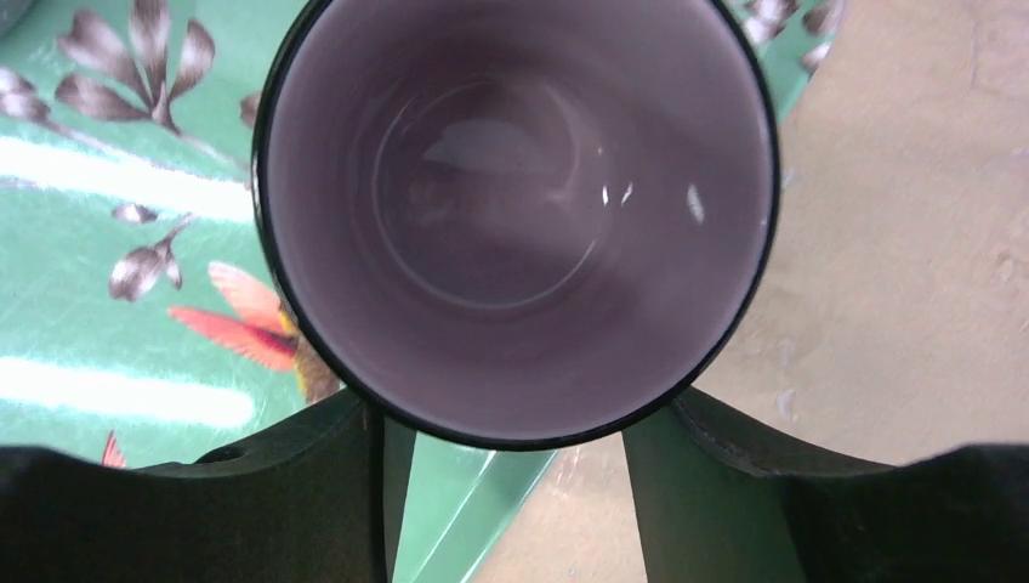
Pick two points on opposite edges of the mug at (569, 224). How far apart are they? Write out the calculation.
Actual size ≈ 7.9 cm
Opposite edges: (263, 224), (773, 224)
Size in the image = 773 − 263 = 510 px
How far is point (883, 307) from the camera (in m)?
0.205
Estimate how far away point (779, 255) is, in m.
0.194
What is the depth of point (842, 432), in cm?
21.4
